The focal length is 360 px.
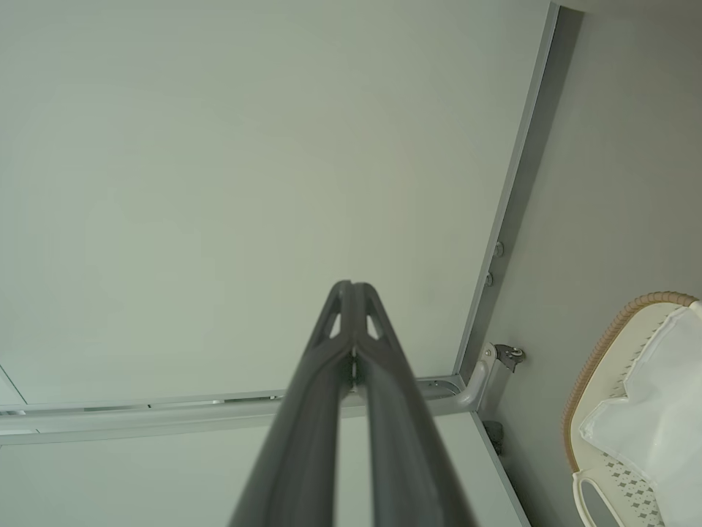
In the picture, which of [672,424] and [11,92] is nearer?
[672,424]

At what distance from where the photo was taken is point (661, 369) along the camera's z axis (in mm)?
422

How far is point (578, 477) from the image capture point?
0.464 m

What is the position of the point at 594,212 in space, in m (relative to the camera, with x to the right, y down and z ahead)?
(0.410, -0.086, 0.613)

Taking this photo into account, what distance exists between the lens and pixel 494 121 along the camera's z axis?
67.0 cm

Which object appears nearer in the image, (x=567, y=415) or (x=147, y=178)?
(x=567, y=415)

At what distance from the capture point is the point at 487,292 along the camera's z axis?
3.189ft

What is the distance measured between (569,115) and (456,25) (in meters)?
0.264

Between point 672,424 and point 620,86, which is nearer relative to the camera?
point 672,424

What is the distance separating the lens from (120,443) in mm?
786

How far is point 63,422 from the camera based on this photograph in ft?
2.691

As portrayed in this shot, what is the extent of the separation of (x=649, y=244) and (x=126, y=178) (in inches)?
33.30

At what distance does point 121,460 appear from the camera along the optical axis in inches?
29.65

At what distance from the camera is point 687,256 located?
46.1cm

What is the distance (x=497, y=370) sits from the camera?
36.93 inches

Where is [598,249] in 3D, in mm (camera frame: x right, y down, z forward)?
(414, -22, 607)

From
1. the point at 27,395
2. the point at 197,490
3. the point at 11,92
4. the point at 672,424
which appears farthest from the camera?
the point at 27,395

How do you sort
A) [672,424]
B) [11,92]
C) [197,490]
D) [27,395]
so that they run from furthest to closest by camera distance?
[27,395] > [197,490] > [11,92] > [672,424]

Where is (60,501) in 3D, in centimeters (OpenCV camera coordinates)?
(-57.7, 47.2, 67.2)

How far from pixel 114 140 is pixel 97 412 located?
0.680m

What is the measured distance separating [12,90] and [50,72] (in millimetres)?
71

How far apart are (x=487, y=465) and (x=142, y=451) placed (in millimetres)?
770

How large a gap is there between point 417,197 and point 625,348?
1.419ft
